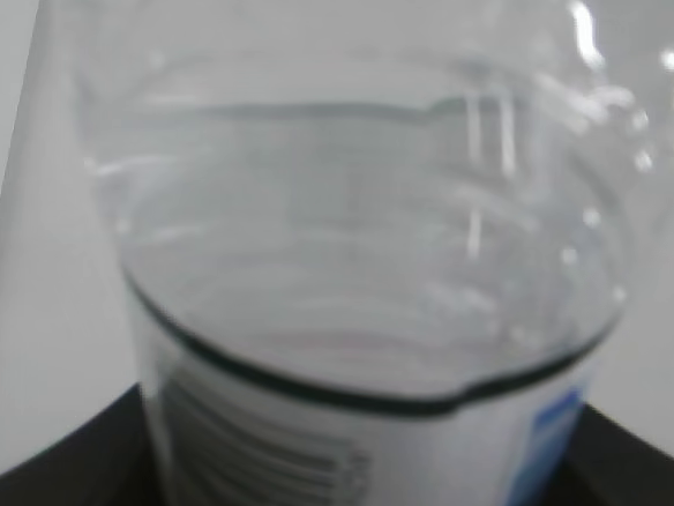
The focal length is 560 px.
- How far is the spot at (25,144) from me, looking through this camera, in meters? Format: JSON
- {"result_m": 0.359}
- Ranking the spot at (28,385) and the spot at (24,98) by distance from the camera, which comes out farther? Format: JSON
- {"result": "spot at (24,98)"}
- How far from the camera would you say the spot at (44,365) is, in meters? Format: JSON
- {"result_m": 0.314}
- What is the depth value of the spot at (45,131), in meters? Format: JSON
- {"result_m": 0.361}
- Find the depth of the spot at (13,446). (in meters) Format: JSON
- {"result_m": 0.309}
